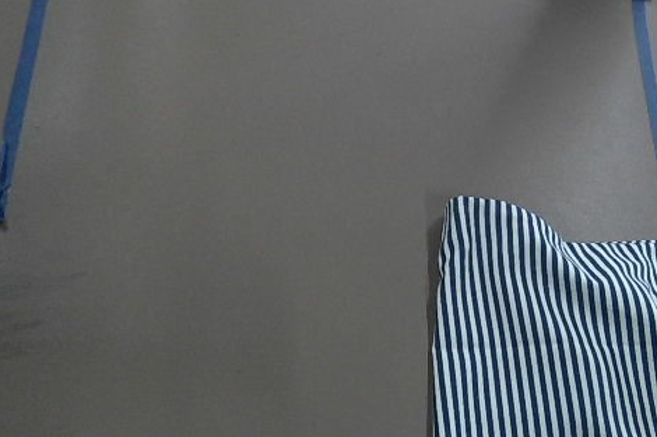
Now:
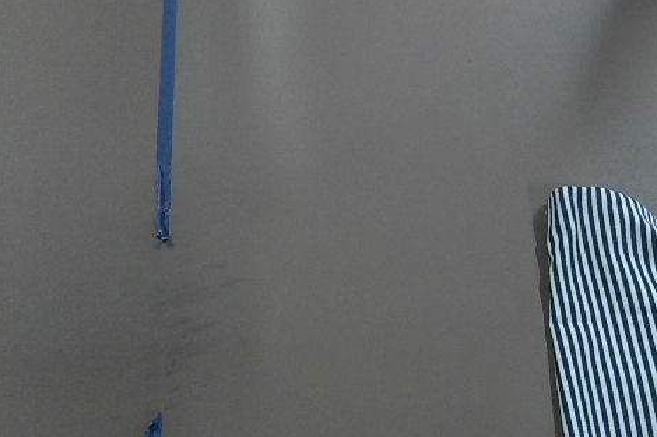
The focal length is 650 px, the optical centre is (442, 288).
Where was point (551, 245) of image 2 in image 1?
[442, 260]
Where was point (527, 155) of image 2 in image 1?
[429, 160]
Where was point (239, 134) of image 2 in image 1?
[104, 111]
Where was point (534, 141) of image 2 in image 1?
[439, 146]
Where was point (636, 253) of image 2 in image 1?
[534, 276]
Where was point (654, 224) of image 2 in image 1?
[559, 245]
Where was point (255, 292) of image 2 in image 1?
[95, 289]
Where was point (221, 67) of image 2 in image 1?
[95, 36]
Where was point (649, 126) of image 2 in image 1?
[567, 140]
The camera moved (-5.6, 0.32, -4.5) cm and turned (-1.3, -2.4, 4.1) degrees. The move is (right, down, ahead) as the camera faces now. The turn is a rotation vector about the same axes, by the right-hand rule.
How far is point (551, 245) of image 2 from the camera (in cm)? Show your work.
Same point in image 1: (442, 260)
Lens distortion: small
Corrected for the turn = (442, 260) rotated by (1.3, 2.4, -4.1) degrees = (467, 244)
Shift in x = 467 - 551 = -84 px
Pixels from centre = 467 - 442 = 25 px
Depth = (focal length * move right - pixels from centre * move ahead) / shift = (650 * (-5.6) - 25 * (-4.5)) / (-84) = (-3640 - (-112.5)) / (-84) = -3527.5 / (-84) = 42.0 cm
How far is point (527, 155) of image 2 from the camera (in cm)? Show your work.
Same point in image 1: (429, 160)
Lens distortion: small
Corrected for the turn = (429, 160) rotated by (1.3, 2.4, -4.1) degrees = (447, 145)
Shift in x = 447 - 527 = -80 px
Pixels from centre = 447 - 442 = 5 px
Depth = (focal length * move right - pixels from centre * move ahead) / shift = (650 * (-5.6) - 5 * (-4.5)) / (-80) = (-3640 - (-22.5)) / (-80) = -3617.5 / (-80) = 45.2 cm
